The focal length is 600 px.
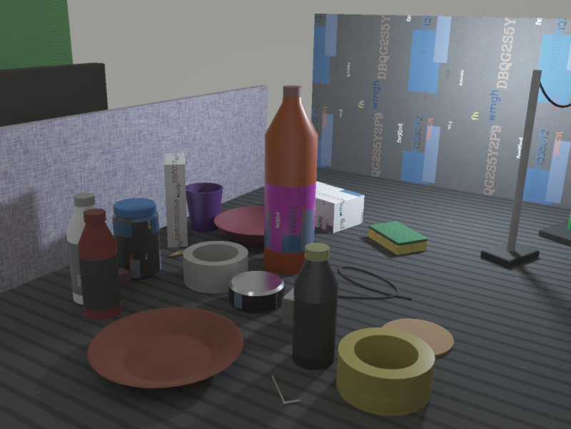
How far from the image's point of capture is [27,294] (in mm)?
940

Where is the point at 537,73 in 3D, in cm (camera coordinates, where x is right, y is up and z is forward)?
(42.1, 23.5, 100.4)

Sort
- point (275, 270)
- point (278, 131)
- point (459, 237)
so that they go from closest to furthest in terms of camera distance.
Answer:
point (278, 131) < point (275, 270) < point (459, 237)

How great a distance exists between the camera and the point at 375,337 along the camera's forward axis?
29.38 inches

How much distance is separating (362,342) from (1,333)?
1.616 ft

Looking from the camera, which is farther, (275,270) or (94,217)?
(275,270)

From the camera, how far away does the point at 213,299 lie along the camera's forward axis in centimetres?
93.3

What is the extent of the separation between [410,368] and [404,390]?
0.03m

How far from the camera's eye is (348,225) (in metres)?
1.25

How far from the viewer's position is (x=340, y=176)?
1.65m

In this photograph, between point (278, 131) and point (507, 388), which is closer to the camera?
point (507, 388)

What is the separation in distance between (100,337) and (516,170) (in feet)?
3.53

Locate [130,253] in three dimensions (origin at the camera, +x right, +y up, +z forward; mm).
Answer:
(-251, -63, 975)

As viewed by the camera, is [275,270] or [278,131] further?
[275,270]

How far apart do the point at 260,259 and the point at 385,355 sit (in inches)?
15.12

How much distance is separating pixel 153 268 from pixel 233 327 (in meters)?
0.25

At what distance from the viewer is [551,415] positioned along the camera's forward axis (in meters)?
0.68

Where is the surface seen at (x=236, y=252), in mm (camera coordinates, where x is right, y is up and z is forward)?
(-82, -64, 1010)

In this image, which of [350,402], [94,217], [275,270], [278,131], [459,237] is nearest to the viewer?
[350,402]

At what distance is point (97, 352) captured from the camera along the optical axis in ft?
2.46

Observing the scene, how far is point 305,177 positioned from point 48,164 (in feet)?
1.77

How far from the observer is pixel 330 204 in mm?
1211

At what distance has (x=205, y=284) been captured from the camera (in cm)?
95.1
